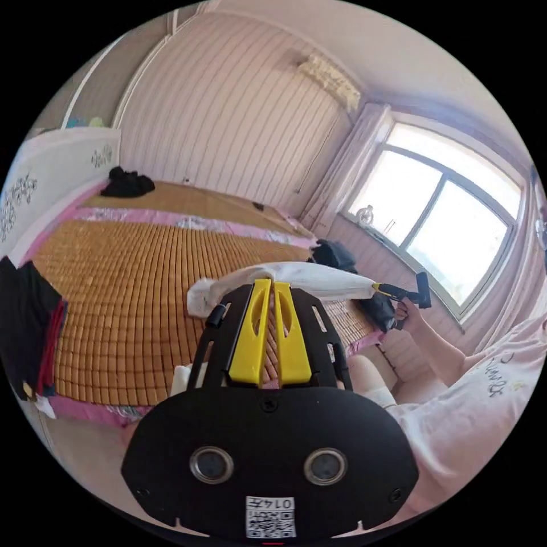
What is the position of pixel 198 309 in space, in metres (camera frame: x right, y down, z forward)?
(-0.220, 0.084, 0.416)

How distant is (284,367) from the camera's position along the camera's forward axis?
6.4 cm

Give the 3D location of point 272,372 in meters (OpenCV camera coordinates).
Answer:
(-0.010, 0.224, 0.348)

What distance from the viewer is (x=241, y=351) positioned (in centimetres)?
6.9

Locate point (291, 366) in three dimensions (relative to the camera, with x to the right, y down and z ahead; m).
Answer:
(0.006, 0.038, 0.064)

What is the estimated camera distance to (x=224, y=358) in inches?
2.54

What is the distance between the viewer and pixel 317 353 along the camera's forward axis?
6.9cm

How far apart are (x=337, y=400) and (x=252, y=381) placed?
1.37 inches

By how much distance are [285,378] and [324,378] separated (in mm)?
17

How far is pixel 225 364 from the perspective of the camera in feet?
0.20

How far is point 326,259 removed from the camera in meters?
0.89

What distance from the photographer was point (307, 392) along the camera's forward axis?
0.05m

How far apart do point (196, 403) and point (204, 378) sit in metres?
0.01

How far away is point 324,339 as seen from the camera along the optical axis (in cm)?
7.6

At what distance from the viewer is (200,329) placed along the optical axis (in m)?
0.39

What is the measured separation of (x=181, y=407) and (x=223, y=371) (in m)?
0.02
